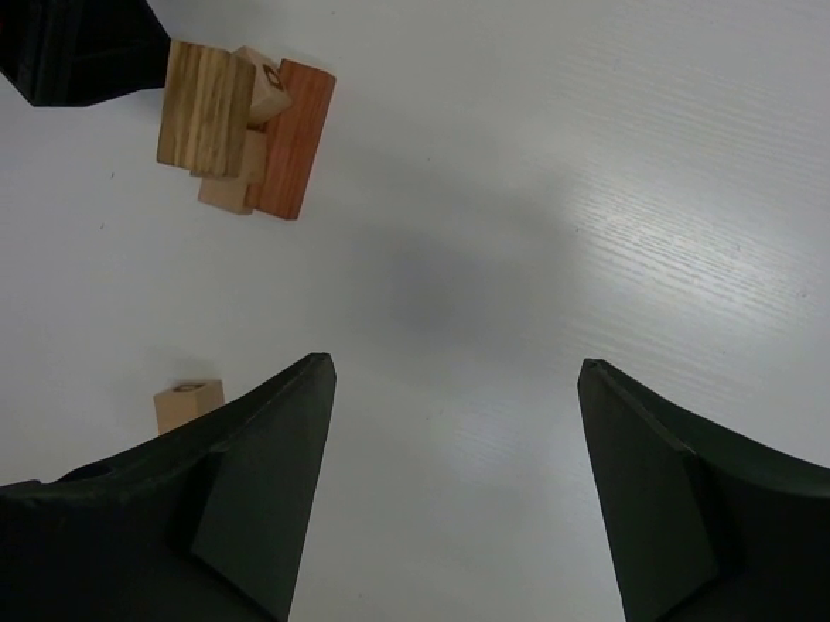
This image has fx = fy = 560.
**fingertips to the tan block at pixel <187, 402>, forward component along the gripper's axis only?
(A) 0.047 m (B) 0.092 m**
B

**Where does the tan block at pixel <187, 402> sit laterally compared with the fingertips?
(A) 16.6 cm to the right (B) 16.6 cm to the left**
B

